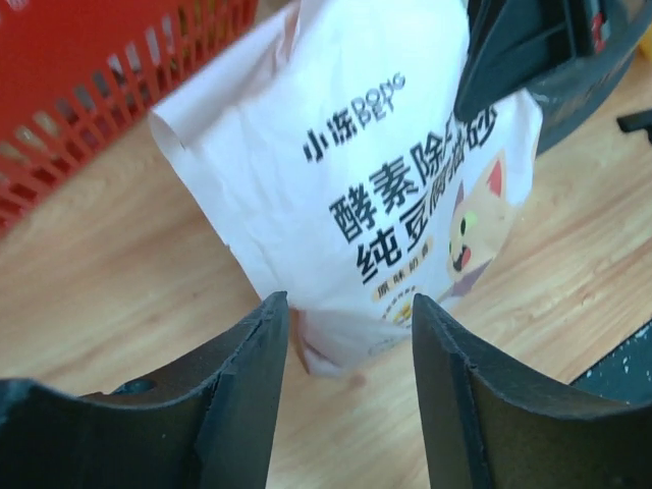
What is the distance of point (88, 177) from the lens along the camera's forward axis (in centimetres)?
39.2

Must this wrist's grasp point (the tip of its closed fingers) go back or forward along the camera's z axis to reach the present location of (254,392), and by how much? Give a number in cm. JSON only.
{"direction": "back", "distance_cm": 5.0}

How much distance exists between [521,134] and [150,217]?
305 millimetres

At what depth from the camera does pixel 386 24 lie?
212 mm

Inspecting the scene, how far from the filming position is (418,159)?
230 millimetres

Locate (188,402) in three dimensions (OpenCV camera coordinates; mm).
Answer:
(-19, 22, 62)

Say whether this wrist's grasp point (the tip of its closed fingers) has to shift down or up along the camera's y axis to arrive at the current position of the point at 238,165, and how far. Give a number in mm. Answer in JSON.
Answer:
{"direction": "up", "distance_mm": 52}

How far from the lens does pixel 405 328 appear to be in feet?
0.924

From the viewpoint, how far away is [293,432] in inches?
14.65

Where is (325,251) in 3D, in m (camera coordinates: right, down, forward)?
(0.000, 0.003, 0.216)

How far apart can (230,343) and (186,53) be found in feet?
1.160

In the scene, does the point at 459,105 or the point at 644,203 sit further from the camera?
the point at 644,203

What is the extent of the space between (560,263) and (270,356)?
41.6 cm

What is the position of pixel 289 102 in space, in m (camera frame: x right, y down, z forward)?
(-0.016, -0.062, 0.193)

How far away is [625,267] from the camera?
45.2 centimetres

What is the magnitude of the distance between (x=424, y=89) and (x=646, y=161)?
41.2 centimetres

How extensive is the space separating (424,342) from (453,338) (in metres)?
0.023

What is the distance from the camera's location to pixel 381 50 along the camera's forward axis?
212 mm

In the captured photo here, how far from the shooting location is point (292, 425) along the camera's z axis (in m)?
0.373

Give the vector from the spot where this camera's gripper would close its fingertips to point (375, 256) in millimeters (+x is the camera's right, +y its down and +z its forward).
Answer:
(18, -13, 81)

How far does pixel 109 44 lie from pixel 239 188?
0.174 metres

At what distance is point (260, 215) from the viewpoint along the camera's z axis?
197 mm

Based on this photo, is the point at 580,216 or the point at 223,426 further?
the point at 580,216

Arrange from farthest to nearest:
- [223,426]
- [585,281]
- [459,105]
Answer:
[585,281]
[459,105]
[223,426]

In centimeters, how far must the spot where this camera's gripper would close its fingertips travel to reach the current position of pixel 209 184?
8.1

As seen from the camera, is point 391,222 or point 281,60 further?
point 391,222

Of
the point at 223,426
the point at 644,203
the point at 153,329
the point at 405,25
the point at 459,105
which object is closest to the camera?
the point at 223,426
